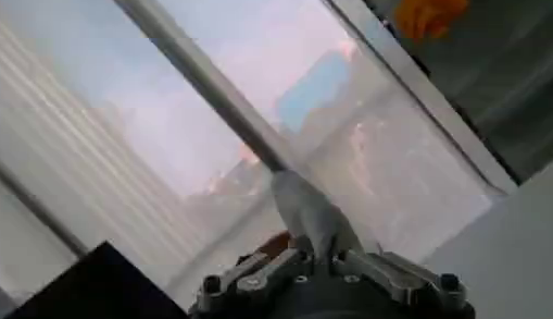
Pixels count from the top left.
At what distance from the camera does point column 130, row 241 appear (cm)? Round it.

208 centimetres

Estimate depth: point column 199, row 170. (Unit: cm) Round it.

191 centimetres

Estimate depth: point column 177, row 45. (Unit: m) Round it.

1.78 metres

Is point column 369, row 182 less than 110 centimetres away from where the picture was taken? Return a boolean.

false

